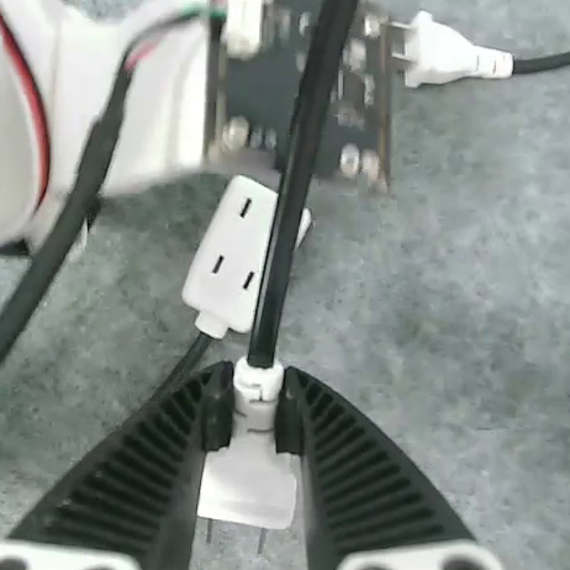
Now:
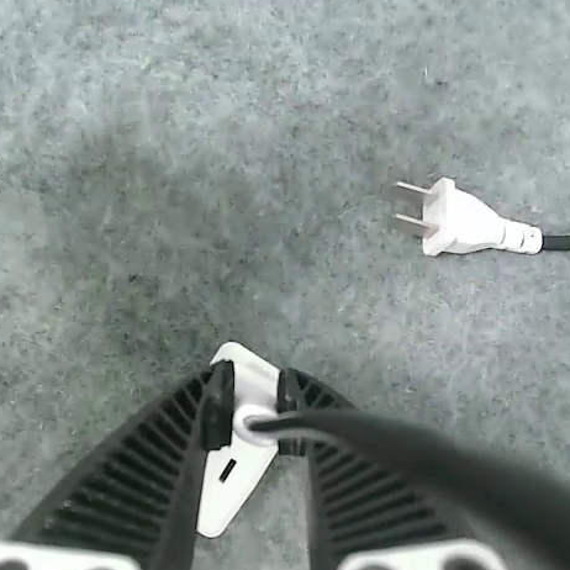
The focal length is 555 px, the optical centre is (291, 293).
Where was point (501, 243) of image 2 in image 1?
[476, 71]
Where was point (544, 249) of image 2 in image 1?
[515, 73]
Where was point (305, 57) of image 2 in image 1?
out of view
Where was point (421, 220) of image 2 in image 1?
[403, 54]
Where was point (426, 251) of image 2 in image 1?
[408, 84]
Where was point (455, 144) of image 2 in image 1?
out of view
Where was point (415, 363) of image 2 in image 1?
[401, 185]
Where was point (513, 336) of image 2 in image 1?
[487, 154]
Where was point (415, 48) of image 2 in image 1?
out of view
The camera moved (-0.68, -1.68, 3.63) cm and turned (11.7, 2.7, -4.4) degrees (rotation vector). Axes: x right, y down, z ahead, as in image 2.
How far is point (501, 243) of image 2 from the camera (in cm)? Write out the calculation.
In image 1: (476, 71)
Lens distortion: small
Without the rotation = (476, 71) rotated by (-11.7, -2.7, 4.4) degrees = (449, 209)
Disparity in x = 449 - 501 = -52 px
Pixels from centre = 449 - 291 = 158 px
Depth = (focal length * move right - pixels from centre * move ahead) / disparity = (555 * (-0.68) - 158 * 3.63) / (-52) = (-377.4 - 573.54) / (-52) = -950.94 / (-52) = 18.3 cm
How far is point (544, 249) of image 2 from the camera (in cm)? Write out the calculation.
In image 1: (515, 73)
Lens distortion: small
Without the rotation = (515, 73) rotated by (-11.7, -2.7, 4.4) degrees = (485, 214)
Disparity in x = 485 - 544 = -59 px
Pixels from centre = 485 - 291 = 194 px
Depth = (focal length * move right - pixels from centre * move ahead) / disparity = (555 * (-0.68) - 194 * 3.63) / (-59) = (-377.4 - 704.22) / (-59) = -1081.62 / (-59) = 18.3 cm
